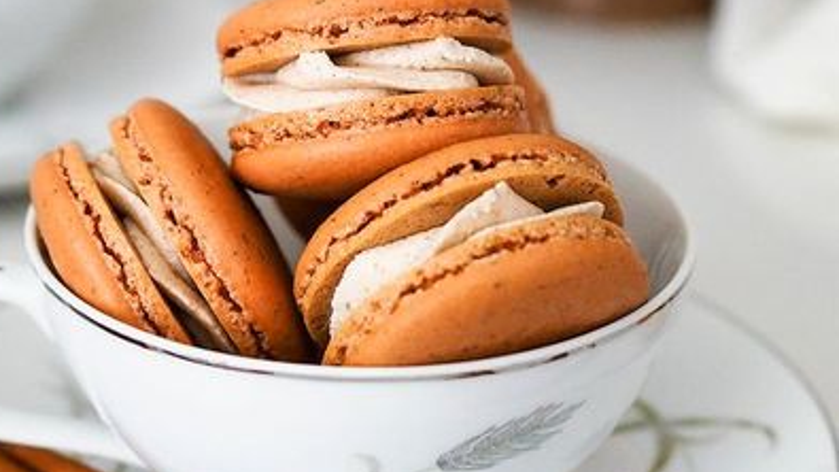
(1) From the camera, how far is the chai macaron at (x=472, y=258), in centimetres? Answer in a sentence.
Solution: Along the camera's viewing axis, the chai macaron at (x=472, y=258) is 37.4 centimetres out.
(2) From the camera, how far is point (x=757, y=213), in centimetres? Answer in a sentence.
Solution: Along the camera's viewing axis, point (x=757, y=213) is 57.2 centimetres out.
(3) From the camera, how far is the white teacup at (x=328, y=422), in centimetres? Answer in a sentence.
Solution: Along the camera's viewing axis, the white teacup at (x=328, y=422) is 38.2 centimetres out.
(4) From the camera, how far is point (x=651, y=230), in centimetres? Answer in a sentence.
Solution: Along the camera's viewing axis, point (x=651, y=230) is 43.4 centimetres out.
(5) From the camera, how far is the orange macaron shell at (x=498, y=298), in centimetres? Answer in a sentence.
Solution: Along the camera's viewing axis, the orange macaron shell at (x=498, y=298) is 37.3 centimetres out.
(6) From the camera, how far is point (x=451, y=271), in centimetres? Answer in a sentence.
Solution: Along the camera's viewing axis, point (x=451, y=271) is 37.5 centimetres out.
